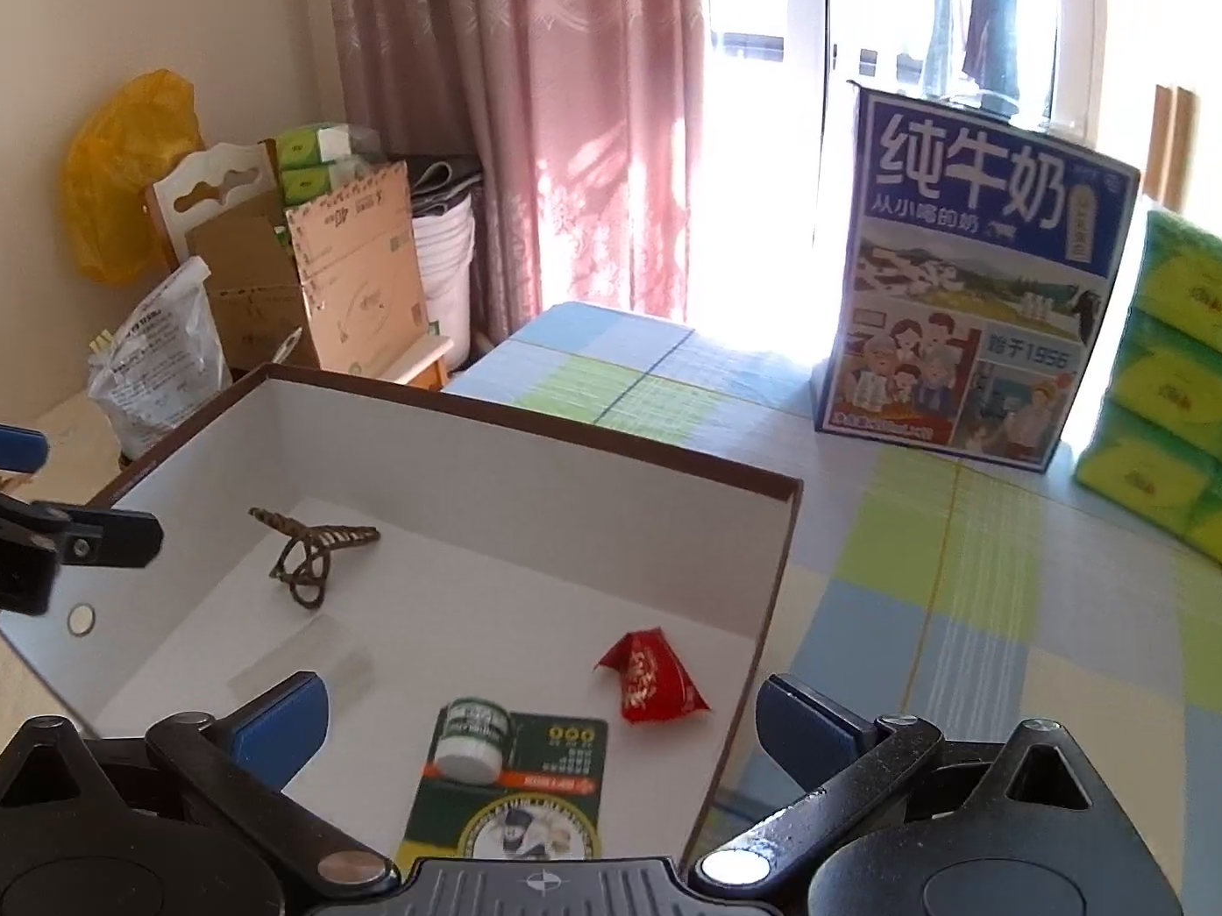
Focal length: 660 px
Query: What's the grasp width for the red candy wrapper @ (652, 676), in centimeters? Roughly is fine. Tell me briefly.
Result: The red candy wrapper @ (652, 676) is approximately 3 cm in width.
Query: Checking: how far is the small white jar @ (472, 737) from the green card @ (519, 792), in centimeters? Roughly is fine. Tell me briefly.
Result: Going straight from the small white jar @ (472, 737) to the green card @ (519, 792) covers 4 cm.
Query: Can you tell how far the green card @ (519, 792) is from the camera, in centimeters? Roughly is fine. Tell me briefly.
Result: The depth of the green card @ (519, 792) is 30 cm.
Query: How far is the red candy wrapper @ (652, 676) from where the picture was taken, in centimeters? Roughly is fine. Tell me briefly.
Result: The red candy wrapper @ (652, 676) has a depth from the camera of 31 cm.
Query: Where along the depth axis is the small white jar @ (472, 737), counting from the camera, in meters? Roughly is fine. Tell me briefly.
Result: Along the camera's viewing axis, the small white jar @ (472, 737) is 0.29 m out.
